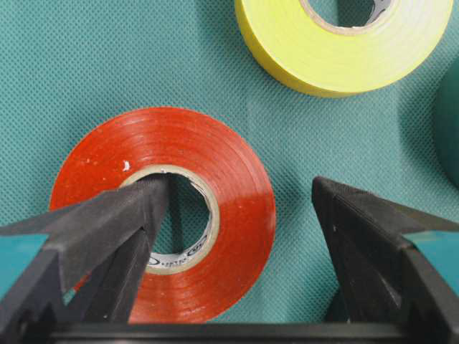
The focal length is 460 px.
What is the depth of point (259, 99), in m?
0.169
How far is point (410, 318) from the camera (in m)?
0.084
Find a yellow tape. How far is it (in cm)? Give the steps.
Pixel: (287, 51)
Edges: (249, 48), (434, 48)
Size in pixels = 434 - 249 = 185 px
True size ≈ 6.2 cm
Depth = focal length × true size / size in pixels = 460 × 6.2 / 185 = 15.4 cm
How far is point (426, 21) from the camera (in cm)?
15.2
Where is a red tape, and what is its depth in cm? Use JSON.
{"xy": [229, 193], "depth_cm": 15.1}
